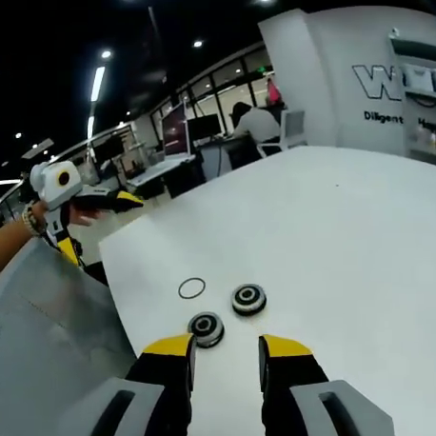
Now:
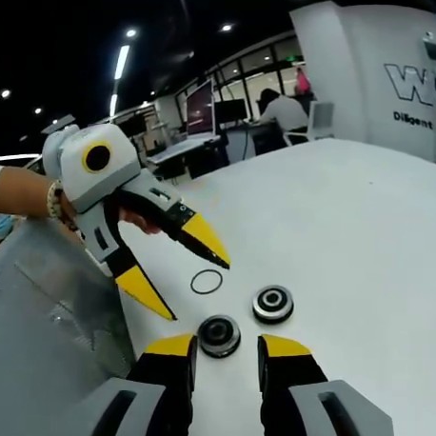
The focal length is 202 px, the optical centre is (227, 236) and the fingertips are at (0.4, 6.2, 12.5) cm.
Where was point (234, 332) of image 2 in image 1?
[218, 325]
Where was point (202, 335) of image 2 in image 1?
[191, 329]
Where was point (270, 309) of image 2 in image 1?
[246, 303]
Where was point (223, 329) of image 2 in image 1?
[208, 323]
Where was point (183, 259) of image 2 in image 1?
[169, 271]
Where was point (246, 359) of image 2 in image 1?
[232, 348]
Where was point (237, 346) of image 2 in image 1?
[221, 336]
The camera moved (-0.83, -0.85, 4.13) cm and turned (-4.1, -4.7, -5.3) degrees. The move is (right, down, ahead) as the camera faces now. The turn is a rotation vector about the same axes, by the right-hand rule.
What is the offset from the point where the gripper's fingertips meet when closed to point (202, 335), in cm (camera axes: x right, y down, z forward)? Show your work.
Match in image 1: (191, 329)
Lens distortion: significant, but it mostly cancels in the depth
With the camera's turn undone = (191, 329) rotated by (4.1, 4.7, 5.3) degrees = (201, 308)
Disparity in y = 308 − 335 = -27 px
Pixels from centre = 308 − 236 = 72 px
Depth = (focal length × move down − pixels from centre × move ahead) / disparity = (202 × (-0.85) − 72 × 4.13) / (-27) = (-171.7 − 297.36) / (-27) = -469.06 / (-27) = 17.4 cm
Right of the camera ≈ -2.4 cm
Down from the camera ≈ 9.4 cm
Offset = (right, down, depth) − fingertips = (-2.4, 9.4, 17.4) − (0.4, 6.2, 12.5) = (-2.8, 3.2, 4.9) cm
Between the fingers? no
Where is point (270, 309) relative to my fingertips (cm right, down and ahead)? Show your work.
Match in image 1: (246, 303)
Lens distortion: too large to triangulate
Estimated depth ≈ 18.7 cm
Right of the camera ≈ 4.3 cm
Down from the camera ≈ 7.3 cm
Offset = (right, down, depth) − fingertips = (4.3, 7.3, 18.7) − (0.4, 6.2, 12.5) = (3.9, 1.1, 6.2) cm
Between the fingers? no
